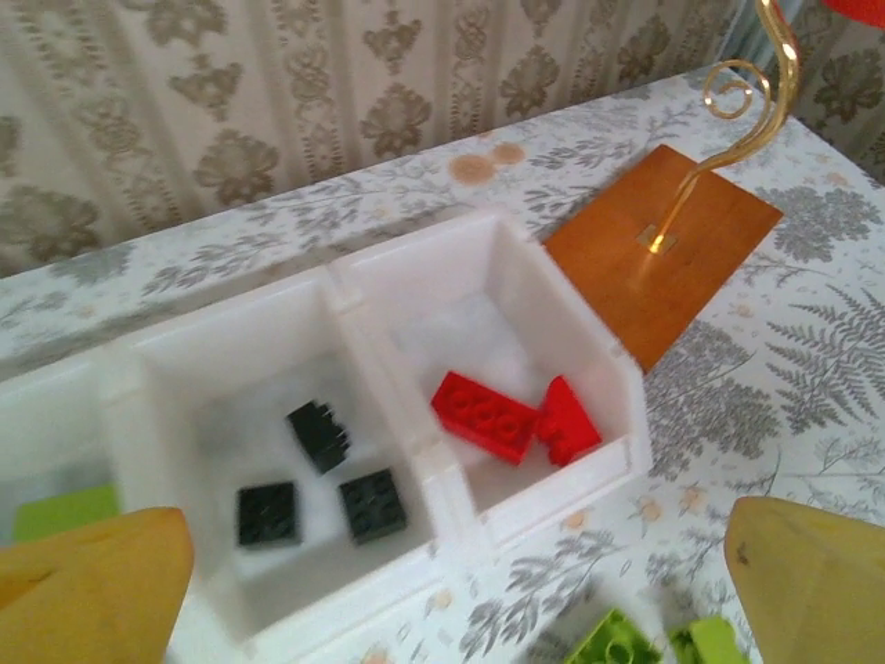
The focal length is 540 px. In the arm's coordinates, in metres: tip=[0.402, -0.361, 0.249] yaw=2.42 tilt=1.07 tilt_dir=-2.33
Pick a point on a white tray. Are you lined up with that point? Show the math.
White tray: pixel (415, 263)
Spot straight below the gripper: (428, 650)
Gap right in the image ≈ -0.013 m
Gap up in the image ≈ 0.204 m
Image right, in the arm's axes = (cos(yaw), sin(yaw)) = (cos(2.42), sin(2.42)) = (-0.751, 0.661)
Image up, in the arm's axes = (-sin(yaw), cos(yaw)) = (-0.661, -0.751)
Move = gap right · image right + gap up · image up = -0.013 · (-0.751, 0.661) + 0.204 · (-0.661, -0.751) = (-0.125, -0.162) m
Goal = tip + move = (0.402, -0.361) + (-0.125, -0.162) = (0.277, -0.523) m
Distance to move = √((-0.125)² + (-0.162)²) = 0.205 m
Lined up (within 0.02 m)? 0.205 ≥ 0.02, so no
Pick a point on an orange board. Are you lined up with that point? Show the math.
Orange board: pixel (650, 263)
Spot straight below the gripper: (428, 650)
Gap right in the image ≈ 0.163 m
Gap up in the image ≈ 0.252 m
Image right, in the arm's axes = (cos(yaw), sin(yaw)) = (cos(2.42), sin(2.42)) = (-0.751, 0.661)
Image up, in the arm's axes = (-sin(yaw), cos(yaw)) = (-0.661, -0.751)
Move = gap right · image right + gap up · image up = 0.163 · (-0.751, 0.661) + 0.252 · (-0.661, -0.751) = (-0.289, -0.082) m
Goal = tip + move = (0.402, -0.361) + (-0.289, -0.082) = (0.113, -0.443) m
Distance to move = √((-0.289)² + (-0.082)²) = 0.300 m
Lined up (within 0.02 m)? 0.300 ≥ 0.02, so no
